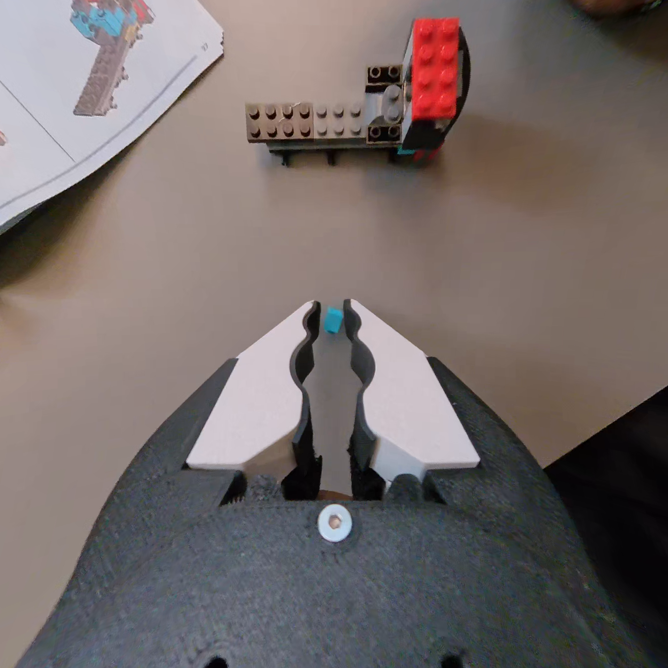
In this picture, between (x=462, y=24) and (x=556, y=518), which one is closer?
(x=556, y=518)

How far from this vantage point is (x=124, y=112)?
0.474ft

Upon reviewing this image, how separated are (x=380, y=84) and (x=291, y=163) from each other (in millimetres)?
54

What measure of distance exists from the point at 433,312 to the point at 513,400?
0.072m

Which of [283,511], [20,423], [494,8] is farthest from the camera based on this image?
[20,423]

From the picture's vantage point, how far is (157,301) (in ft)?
0.519

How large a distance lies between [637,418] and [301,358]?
211 mm

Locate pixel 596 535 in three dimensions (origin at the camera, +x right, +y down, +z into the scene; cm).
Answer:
(16.3, 12.5, 17.4)

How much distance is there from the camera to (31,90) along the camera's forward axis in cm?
14.0

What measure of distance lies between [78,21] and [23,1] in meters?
0.026

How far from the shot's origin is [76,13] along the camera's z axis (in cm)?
13.9

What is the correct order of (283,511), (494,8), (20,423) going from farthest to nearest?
(20,423) > (494,8) > (283,511)

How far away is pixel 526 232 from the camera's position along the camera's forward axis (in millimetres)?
155

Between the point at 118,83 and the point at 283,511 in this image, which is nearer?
the point at 283,511

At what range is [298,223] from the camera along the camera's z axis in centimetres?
15.4

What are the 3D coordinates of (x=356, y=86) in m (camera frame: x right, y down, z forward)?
(0.011, -0.128, 0.145)

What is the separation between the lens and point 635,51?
143 millimetres

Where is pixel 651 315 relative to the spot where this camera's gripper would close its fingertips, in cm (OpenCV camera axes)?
(18.1, 0.5, 0.8)

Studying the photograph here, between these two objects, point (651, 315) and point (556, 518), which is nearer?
point (556, 518)

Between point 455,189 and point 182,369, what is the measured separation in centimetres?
18.4

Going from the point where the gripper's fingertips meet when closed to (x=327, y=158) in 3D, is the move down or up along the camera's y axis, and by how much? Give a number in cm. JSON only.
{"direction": "up", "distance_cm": 7.7}

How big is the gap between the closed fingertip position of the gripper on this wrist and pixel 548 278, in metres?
0.121

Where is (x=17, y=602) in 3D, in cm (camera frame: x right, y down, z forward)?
(-20.3, 17.2, 18.0)

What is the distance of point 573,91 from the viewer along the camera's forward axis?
0.478 ft

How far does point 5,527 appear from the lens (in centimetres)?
17.4

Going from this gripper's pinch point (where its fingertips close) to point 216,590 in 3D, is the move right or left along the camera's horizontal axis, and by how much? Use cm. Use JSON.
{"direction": "left", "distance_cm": 1.8}

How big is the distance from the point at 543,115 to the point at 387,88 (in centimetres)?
9.0
